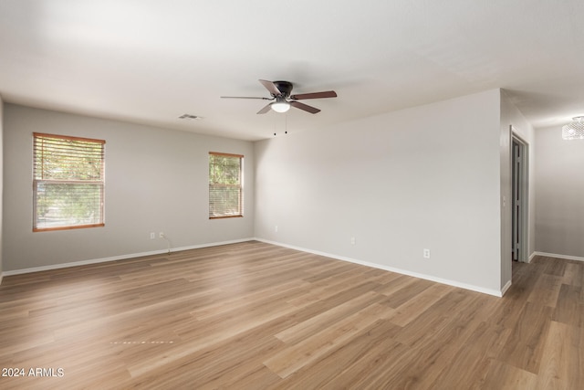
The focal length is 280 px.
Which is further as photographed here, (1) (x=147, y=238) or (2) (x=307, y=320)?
(1) (x=147, y=238)

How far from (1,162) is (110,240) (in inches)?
75.4

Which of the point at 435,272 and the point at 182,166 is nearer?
the point at 435,272

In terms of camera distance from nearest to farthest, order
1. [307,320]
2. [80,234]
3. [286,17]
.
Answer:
1. [286,17]
2. [307,320]
3. [80,234]

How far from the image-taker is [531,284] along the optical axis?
3895 mm

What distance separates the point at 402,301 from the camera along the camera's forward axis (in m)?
3.29

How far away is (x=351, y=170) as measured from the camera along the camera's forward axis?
514 cm

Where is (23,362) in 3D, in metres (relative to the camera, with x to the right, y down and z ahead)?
(-2.00, 1.25, 2.10)

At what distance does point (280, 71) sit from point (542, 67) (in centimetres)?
264

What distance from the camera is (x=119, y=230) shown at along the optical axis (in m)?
5.25

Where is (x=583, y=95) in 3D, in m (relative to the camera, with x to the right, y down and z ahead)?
(3.74, -1.28, 3.62)

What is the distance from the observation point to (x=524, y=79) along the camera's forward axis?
3139 millimetres

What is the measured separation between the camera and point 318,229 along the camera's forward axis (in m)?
5.74

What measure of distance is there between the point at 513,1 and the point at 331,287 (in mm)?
3292

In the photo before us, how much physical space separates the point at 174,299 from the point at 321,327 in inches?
71.2

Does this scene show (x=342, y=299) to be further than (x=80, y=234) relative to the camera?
No

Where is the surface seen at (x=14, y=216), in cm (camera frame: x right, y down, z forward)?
(-420, 32, 427)

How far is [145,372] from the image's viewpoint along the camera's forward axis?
79.0 inches

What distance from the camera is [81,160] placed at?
488 centimetres

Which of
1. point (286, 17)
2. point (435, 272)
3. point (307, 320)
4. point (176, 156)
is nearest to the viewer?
point (286, 17)

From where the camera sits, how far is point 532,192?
5359 mm

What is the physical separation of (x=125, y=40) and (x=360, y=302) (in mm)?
3487

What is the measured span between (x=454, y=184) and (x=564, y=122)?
3.14 metres
